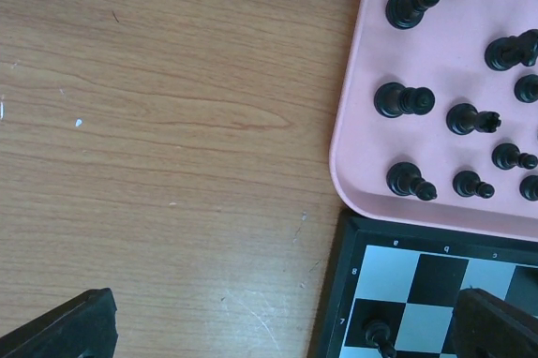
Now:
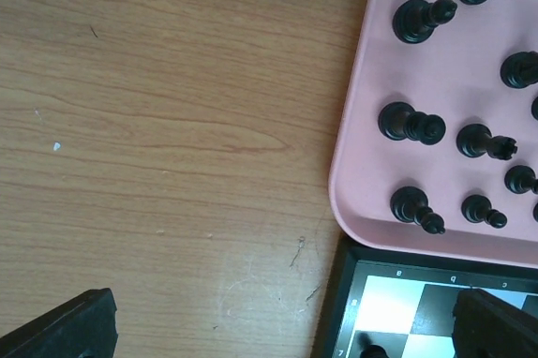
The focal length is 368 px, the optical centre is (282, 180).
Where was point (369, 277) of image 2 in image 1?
[368, 247]
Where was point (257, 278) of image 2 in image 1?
[262, 251]
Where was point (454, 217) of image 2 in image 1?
[446, 192]
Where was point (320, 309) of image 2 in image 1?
[322, 282]
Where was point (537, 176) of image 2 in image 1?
[521, 151]
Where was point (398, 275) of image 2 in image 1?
[395, 244]
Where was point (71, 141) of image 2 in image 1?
[92, 118]
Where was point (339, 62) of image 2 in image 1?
[338, 46]
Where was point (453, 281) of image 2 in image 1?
[446, 251]
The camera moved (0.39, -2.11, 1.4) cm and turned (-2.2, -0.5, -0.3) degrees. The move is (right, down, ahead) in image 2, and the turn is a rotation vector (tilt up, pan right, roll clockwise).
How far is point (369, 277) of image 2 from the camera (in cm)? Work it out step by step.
Match in image 1: (368, 247)
Lens distortion: small
Without the rotation = (368, 247) rotated by (2.2, 0.5, 0.3) degrees = (371, 233)
Disparity in y = 233 − 277 = -44 px
Pixels from centre = 233 − 180 = 53 px
Depth = (focal length × move down − pixels from centre × move ahead) ÷ disparity = (368 × (-2.11) − 53 × 1.4) ÷ (-44) = (-776.48 − 74.2) ÷ (-44) = -850.68 ÷ (-44) = 19.3 cm
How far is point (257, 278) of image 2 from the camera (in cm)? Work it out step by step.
Match in image 1: (262, 251)
Lens distortion: small
Without the rotation = (262, 251) rotated by (2.2, 0.5, 0.3) degrees = (265, 236)
Disparity in y = 236 − 278 = -42 px
Pixels from centre = 236 − 180 = 56 px
Depth = (focal length × move down − pixels from centre × move ahead) ÷ disparity = (368 × (-2.11) − 56 × 1.4) ÷ (-42) = (-776.48 − 78.4) ÷ (-42) = -854.88 ÷ (-42) = 20.4 cm
